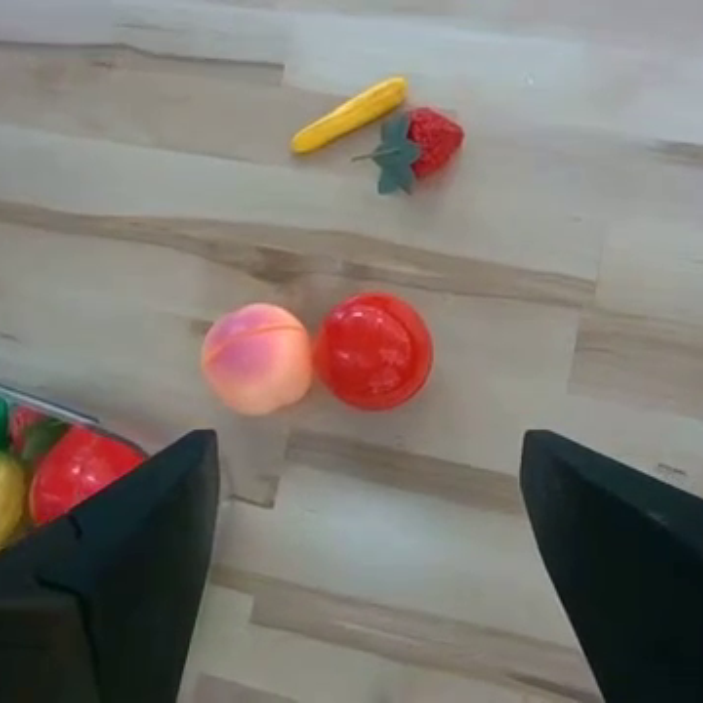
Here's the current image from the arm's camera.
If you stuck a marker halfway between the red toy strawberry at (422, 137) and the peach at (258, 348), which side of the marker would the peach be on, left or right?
Left

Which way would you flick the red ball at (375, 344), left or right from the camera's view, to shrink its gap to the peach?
Left

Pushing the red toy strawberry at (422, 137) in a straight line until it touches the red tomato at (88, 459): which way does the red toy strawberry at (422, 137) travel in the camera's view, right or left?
Left

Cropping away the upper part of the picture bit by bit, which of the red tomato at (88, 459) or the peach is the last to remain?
The red tomato

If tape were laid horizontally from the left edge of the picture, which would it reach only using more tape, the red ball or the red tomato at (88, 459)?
The red ball

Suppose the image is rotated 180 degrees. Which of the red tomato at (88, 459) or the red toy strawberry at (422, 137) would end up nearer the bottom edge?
The red toy strawberry

